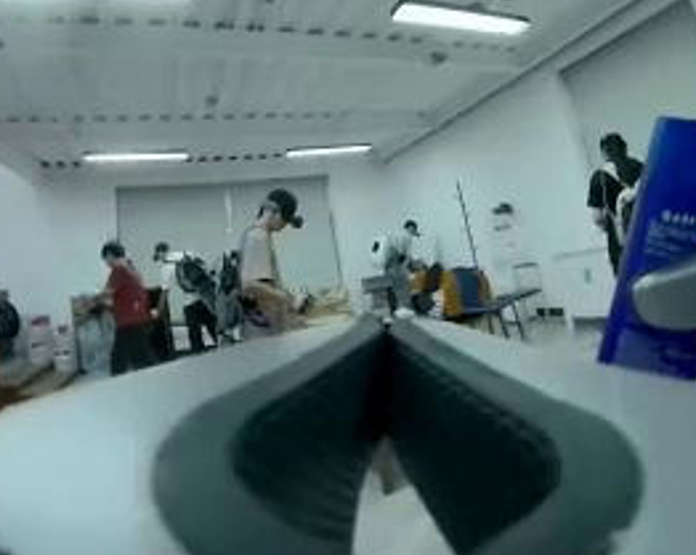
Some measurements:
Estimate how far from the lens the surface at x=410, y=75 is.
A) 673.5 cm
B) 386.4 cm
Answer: B)
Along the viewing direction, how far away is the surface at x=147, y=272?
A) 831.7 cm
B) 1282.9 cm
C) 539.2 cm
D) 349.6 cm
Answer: C)
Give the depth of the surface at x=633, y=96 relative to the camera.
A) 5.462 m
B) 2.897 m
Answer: B)
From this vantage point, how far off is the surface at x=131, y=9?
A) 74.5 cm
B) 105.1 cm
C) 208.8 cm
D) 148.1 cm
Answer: C)
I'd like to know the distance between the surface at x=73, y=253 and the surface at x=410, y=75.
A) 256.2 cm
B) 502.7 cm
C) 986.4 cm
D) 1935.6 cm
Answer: B)
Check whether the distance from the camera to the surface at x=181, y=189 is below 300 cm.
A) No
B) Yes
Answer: A)
